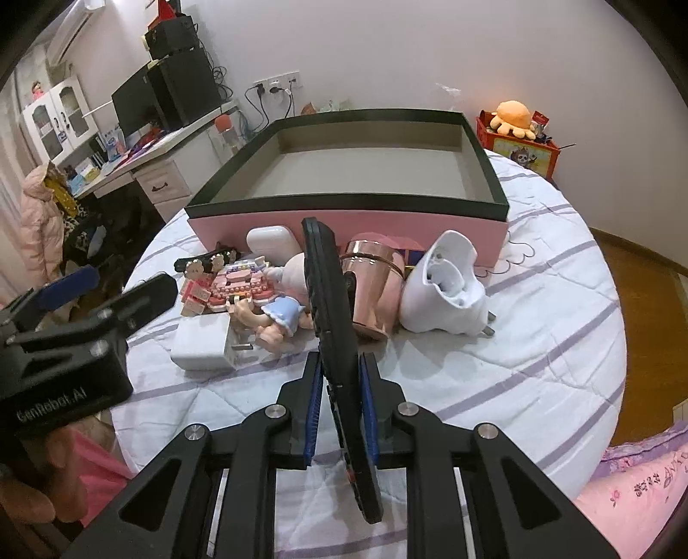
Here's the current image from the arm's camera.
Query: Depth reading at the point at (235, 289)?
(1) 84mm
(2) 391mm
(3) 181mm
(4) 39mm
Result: 3
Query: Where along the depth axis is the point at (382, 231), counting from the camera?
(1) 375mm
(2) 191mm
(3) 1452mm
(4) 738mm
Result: 2
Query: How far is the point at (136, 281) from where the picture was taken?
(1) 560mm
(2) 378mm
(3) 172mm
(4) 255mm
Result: 4
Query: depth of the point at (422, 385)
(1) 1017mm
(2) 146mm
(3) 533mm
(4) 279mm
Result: 2
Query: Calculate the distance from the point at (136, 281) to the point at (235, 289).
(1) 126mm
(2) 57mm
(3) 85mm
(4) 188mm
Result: 4
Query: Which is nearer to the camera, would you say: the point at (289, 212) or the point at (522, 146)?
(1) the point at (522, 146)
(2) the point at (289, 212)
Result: 2
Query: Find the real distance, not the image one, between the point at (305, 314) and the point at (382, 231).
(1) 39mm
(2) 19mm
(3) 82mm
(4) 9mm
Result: 3
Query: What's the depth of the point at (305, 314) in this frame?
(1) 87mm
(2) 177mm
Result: 2
